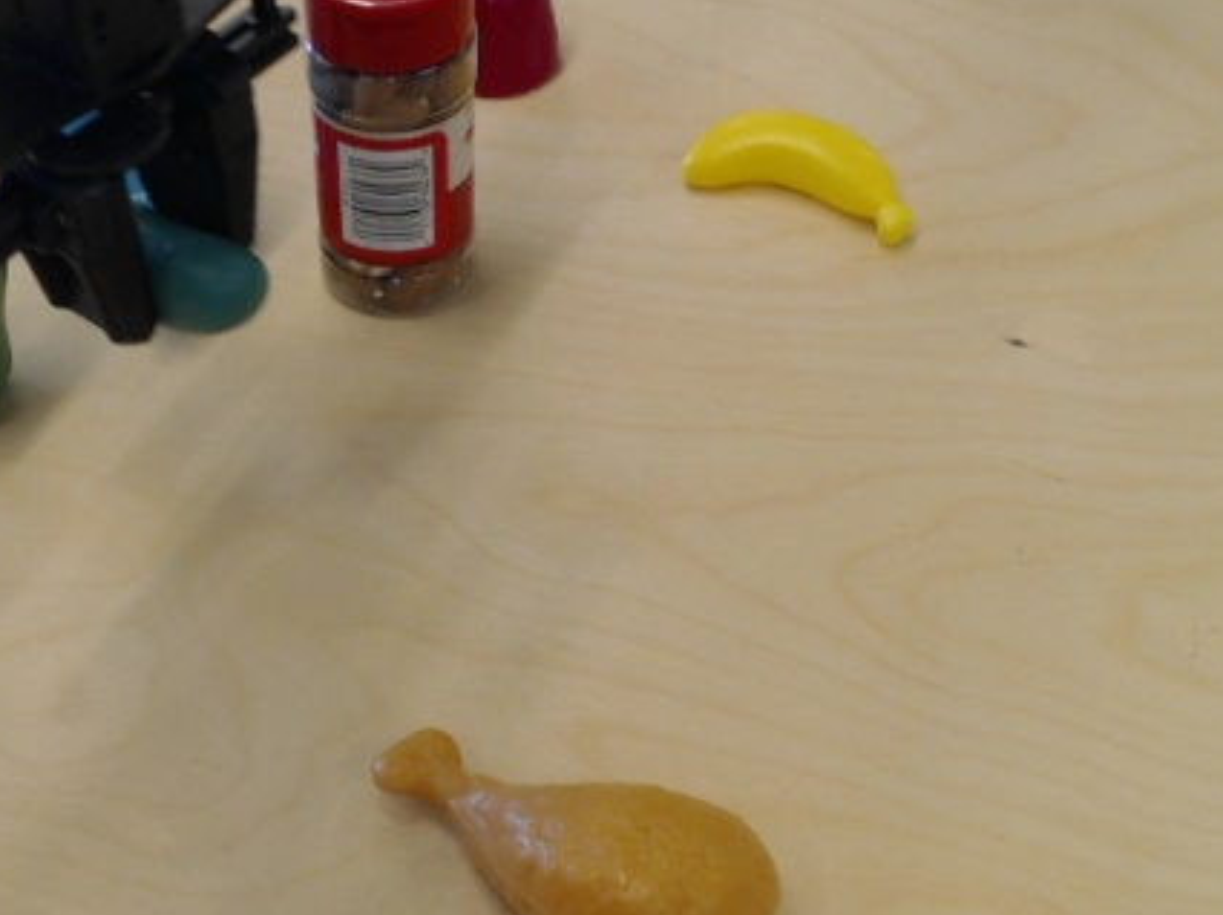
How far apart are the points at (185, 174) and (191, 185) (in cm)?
0.3
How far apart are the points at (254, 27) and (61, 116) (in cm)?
6.3
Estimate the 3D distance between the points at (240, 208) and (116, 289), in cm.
3.9
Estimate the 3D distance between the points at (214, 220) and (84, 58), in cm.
7.0
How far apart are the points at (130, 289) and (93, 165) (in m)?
0.03
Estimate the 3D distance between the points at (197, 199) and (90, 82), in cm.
6.2
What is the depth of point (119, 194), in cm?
35.9
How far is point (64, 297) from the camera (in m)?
0.40
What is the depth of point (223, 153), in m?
0.38
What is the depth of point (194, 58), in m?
0.37
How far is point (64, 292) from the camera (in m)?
0.40
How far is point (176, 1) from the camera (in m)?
0.35
